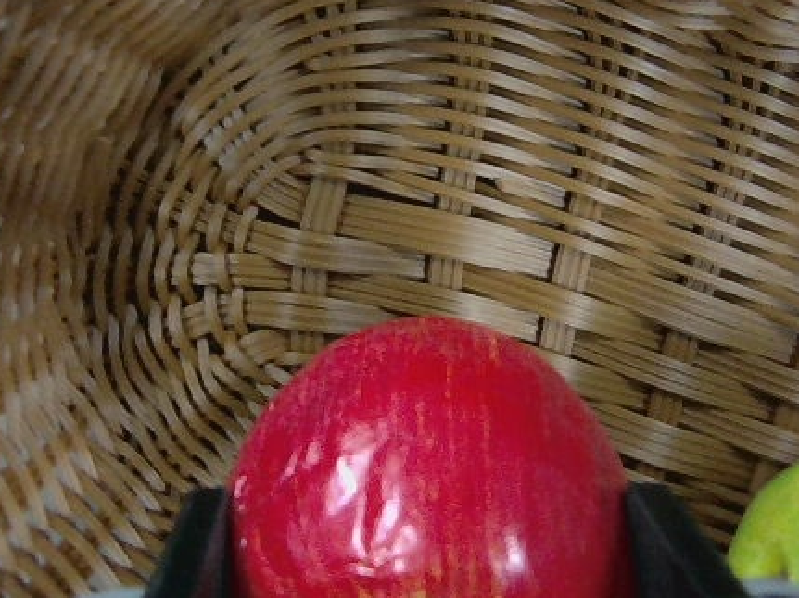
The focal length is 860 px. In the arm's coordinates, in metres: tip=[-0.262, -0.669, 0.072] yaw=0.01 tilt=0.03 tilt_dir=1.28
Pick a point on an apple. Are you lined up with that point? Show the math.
Apple: at (425, 484)
Where the gripper would land: (427, 530)
Gap right in the picture ≈ -0.003 m
Gap up in the picture ≈ 0.019 m
Picture right, in the arm's axes = (cos(yaw), sin(yaw)) = (cos(0.01), sin(0.01)) = (1.000, 0.010)
Picture up, in the arm's axes = (-sin(yaw), cos(yaw)) = (-0.010, 1.000)
Move = gap right × picture right + gap up × picture up = -0.003 × (1.000, 0.010) + 0.019 × (-0.010, 1.000) = (-0.003, 0.019) m
Target = tip + move = (-0.262, -0.669) + (-0.003, 0.019) = (-0.265, -0.650) m
Length of the move = √((-0.003)² + 0.019²) = 0.019 m
Lined up (within 0.02 m)? 0.019 < 0.02, so yes
